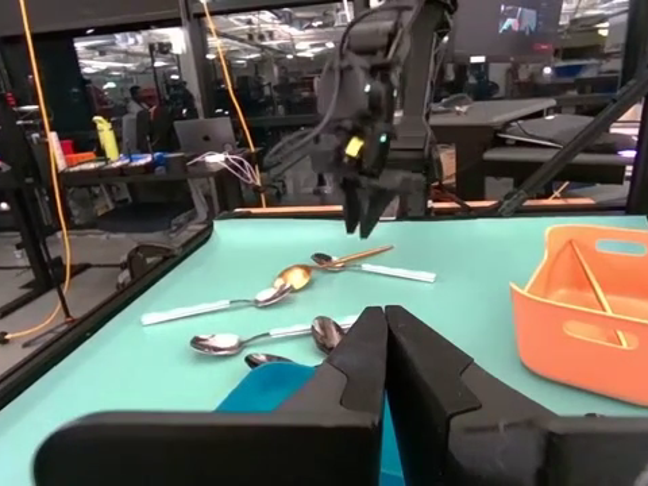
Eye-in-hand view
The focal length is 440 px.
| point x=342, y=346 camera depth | 3 inches |
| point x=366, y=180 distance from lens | 22 inches |
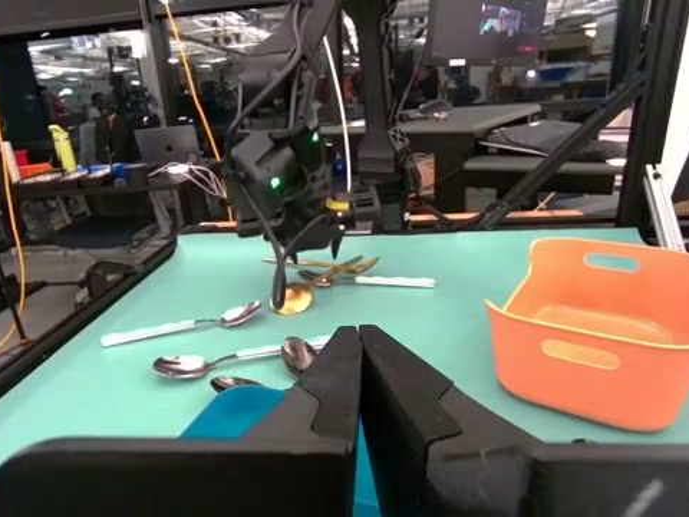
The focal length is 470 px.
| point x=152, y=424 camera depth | 14 inches |
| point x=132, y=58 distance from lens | 139 inches |
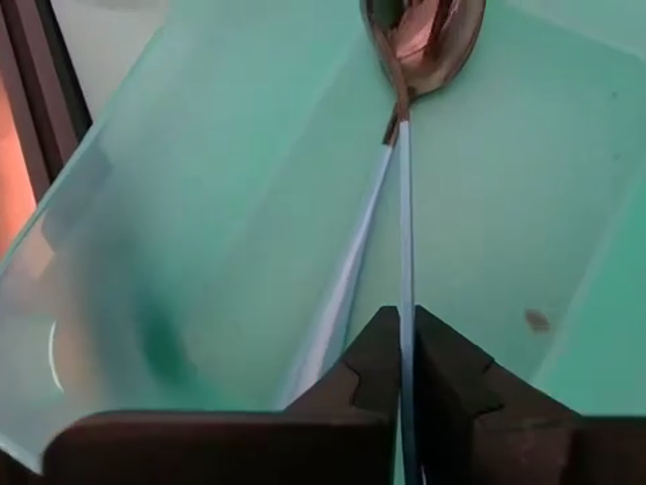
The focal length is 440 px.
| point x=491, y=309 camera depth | 5 inches |
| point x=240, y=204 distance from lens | 6 inches |
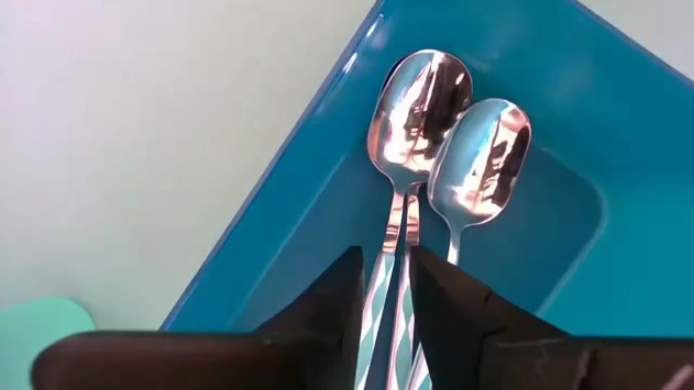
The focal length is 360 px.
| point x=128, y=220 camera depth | 6 inches |
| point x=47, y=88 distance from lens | 6 inches |
